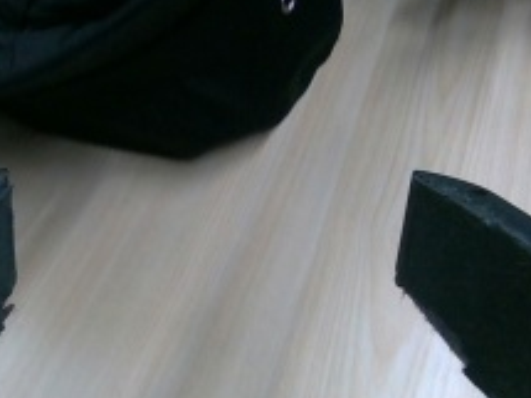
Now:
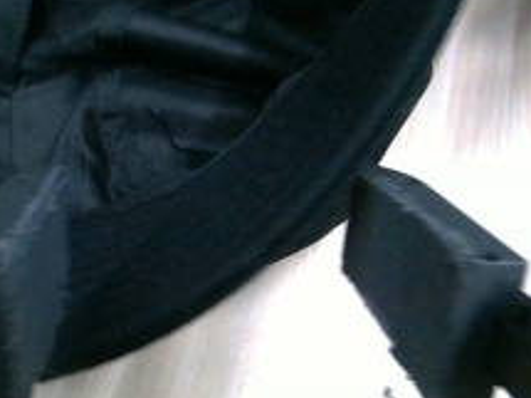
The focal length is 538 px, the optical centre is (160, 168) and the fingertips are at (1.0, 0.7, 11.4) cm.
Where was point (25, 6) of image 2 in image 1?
out of view
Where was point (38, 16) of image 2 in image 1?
out of view
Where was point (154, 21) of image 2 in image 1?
out of view
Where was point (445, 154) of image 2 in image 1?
[366, 103]
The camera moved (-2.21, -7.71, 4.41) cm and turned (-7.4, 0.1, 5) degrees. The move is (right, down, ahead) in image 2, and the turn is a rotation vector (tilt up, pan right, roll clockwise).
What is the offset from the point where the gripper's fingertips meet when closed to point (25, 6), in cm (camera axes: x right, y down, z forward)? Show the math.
Match in image 1: out of view, so can't triangulate
Depth by eye: about 26.4 cm
Right of the camera = (x - centre x) * depth / focal length = (25 - 160) * 26.4 / 538 = -6.6 cm
Down from the camera = (y - centre y) * depth / focal length = (6 - 168) * 26.4 / 538 = -7.9 cm
From the fingertips = (right, down, depth) - fingertips = (-6.6, -7.9, 26.4) - (1.0, 0.7, 11.4) = (-7.6, -8.6, 15.0) cm
Between the fingers? no
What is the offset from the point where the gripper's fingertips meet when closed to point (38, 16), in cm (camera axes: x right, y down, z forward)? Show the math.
Match in image 1: out of view, so can't triangulate
Depth by eye: about 27.2 cm
Right of the camera = (x - centre x) * depth / focal length = (38 - 160) * 27.2 / 538 = -6.2 cm
Down from the camera = (y - centre y) * depth / focal length = (16 - 168) * 27.2 / 538 = -7.7 cm
From the fingertips = (right, down, depth) - fingertips = (-6.2, -7.7, 27.2) - (1.0, 0.7, 11.4) = (-7.2, -8.4, 15.8) cm
Between the fingers? no
